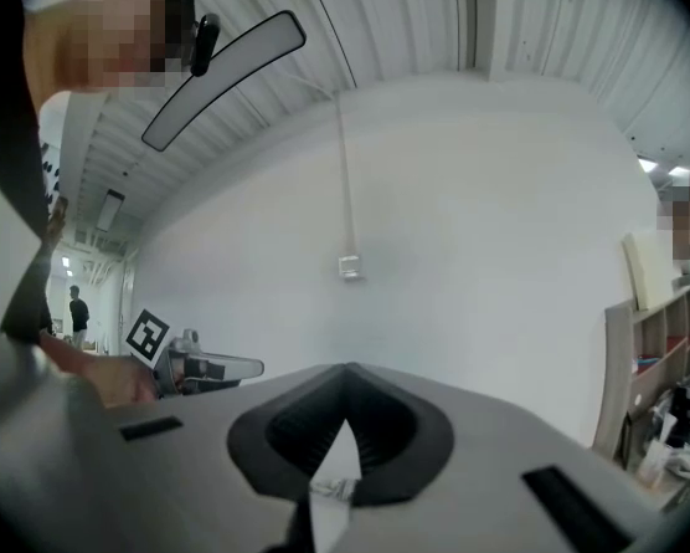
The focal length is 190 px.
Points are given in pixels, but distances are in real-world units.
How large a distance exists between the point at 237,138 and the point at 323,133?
3.014ft

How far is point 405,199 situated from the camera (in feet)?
2.360

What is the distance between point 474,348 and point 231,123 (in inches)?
82.11

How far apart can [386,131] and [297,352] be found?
115.9cm

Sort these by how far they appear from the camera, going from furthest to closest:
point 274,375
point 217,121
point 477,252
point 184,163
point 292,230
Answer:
point 184,163
point 217,121
point 292,230
point 274,375
point 477,252

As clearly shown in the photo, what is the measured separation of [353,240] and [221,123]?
1530mm

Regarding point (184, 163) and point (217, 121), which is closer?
point (217, 121)

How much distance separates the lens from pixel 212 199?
1.216m

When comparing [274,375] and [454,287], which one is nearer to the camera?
[454,287]

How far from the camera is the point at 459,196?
0.649 metres

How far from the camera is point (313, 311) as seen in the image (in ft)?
2.489

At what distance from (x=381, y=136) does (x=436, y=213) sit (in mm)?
527

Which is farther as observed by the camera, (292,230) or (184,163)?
(184,163)

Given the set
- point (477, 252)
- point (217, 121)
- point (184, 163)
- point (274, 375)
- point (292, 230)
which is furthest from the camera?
point (184, 163)

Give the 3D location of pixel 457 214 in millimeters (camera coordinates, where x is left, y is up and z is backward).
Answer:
(-436, 238, -643)

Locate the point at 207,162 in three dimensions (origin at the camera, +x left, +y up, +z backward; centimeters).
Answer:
(135.9, 112.7, -142.0)

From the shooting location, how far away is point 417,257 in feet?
2.183

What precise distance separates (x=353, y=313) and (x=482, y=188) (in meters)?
0.733

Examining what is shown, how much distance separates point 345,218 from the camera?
0.790 meters

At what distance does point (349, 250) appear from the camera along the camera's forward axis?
0.757 m

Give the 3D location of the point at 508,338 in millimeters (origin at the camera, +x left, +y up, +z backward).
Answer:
(-561, -217, -511)

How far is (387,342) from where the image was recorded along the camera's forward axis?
2.110 ft

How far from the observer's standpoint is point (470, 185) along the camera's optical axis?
2.100 feet
